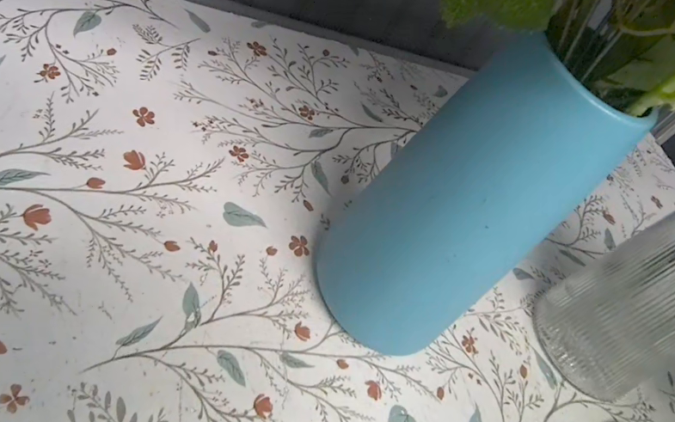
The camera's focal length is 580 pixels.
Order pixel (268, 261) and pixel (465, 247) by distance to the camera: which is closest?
pixel (465, 247)
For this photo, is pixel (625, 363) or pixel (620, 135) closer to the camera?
pixel (620, 135)
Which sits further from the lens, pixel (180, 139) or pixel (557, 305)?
pixel (557, 305)
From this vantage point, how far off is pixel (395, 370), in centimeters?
40.1
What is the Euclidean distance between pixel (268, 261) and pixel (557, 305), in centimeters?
23.7
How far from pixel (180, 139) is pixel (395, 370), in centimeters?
21.0
